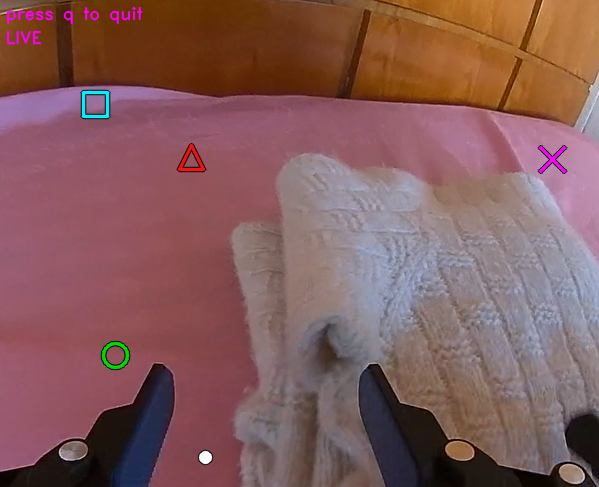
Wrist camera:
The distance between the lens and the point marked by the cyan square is 403 mm.
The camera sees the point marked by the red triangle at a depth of 373 mm.
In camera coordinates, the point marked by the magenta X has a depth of 608 mm.
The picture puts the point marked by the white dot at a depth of 172 mm.
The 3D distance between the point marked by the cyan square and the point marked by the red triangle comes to 156 mm.
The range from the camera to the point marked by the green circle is 201 mm.
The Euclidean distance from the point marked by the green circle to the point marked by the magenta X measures 725 mm.
